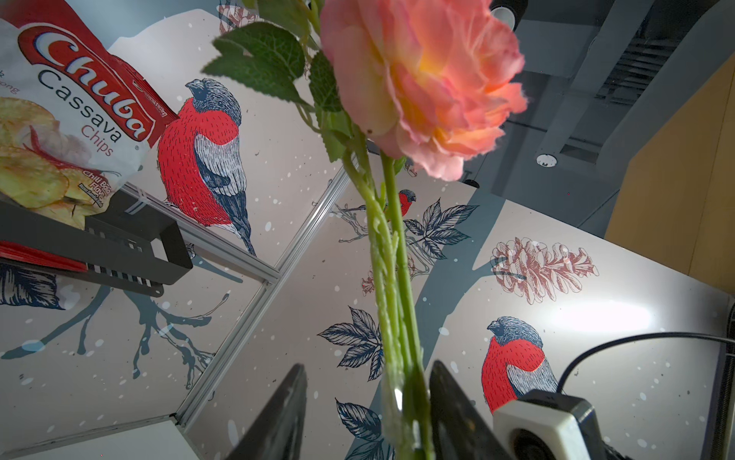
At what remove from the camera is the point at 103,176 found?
12.46 inches

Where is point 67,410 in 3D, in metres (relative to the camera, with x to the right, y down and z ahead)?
(-0.569, 0.331, 0.492)

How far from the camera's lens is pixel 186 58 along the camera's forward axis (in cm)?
44.8

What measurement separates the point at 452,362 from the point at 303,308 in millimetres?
435

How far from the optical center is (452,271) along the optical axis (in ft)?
2.34

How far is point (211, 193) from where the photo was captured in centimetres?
57.6

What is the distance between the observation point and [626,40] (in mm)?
1514

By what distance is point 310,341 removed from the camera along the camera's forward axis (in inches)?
28.97

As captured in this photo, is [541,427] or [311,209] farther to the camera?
[311,209]

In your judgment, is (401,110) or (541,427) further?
(541,427)

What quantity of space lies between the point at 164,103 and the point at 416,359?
0.51m

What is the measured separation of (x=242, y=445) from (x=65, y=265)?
1.261ft

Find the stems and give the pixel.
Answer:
(394, 278)

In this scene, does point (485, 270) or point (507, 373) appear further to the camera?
point (485, 270)

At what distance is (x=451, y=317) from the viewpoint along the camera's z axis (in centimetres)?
66.8

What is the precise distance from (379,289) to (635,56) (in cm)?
247.1

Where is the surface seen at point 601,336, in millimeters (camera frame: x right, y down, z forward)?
(536, 237, 587)

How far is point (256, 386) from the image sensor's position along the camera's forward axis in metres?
0.72
